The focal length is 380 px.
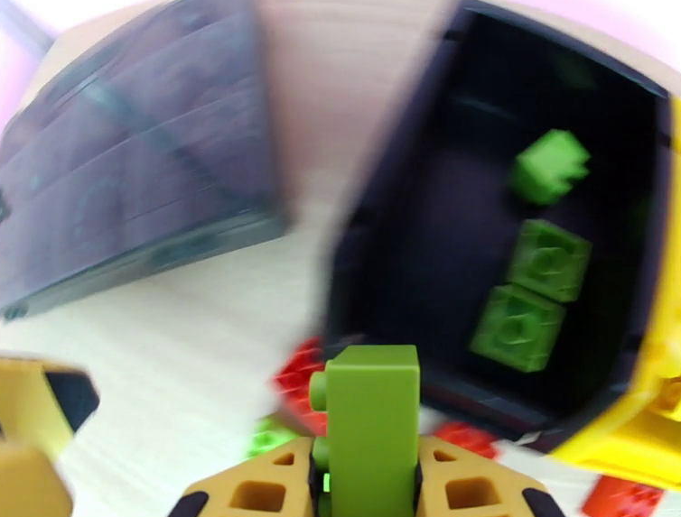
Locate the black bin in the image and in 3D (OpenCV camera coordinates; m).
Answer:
(421, 207), at (0.043, -0.027, 0.198)

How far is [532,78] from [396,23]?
0.121 meters

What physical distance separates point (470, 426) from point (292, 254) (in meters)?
0.128

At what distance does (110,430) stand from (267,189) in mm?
213

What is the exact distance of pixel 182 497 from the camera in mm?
58

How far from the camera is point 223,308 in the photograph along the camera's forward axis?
8.37 inches

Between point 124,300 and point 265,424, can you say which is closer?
point 265,424

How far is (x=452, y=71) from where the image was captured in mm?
155

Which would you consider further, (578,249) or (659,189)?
(578,249)

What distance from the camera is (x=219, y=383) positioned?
0.671 ft

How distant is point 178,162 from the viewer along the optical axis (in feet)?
0.551

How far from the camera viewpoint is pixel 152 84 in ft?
0.612

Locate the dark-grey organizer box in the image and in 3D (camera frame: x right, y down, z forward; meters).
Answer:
(130,180), at (-0.111, -0.042, 0.174)

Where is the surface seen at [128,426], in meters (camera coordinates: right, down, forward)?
(-0.149, 0.115, 0.211)

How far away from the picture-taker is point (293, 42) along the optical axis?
0.242m

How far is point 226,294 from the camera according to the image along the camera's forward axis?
214 mm

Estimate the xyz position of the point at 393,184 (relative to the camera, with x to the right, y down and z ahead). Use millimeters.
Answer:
(18, -26, 132)

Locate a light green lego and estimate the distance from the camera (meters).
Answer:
(369, 406), 0.072 meters

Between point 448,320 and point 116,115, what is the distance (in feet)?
0.747
